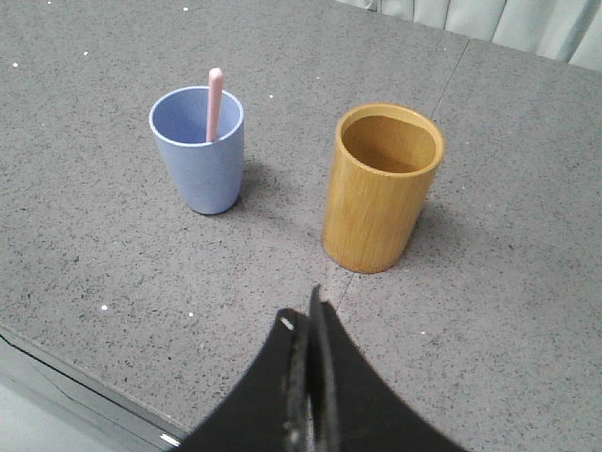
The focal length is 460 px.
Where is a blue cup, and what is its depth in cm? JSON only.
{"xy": [205, 169], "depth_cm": 39.4}
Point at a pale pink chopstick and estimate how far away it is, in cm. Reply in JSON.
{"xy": [216, 75], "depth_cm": 27.4}
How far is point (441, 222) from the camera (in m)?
0.465
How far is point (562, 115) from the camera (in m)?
0.578
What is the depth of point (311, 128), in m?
0.548
